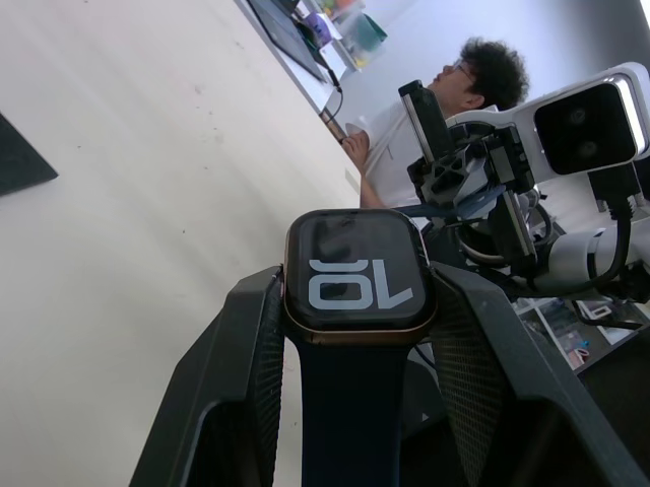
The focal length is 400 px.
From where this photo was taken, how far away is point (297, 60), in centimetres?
about 96 centimetres
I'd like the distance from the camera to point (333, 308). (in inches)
about 3 inches
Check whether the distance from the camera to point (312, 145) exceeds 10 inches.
yes
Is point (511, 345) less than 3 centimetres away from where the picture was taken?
no
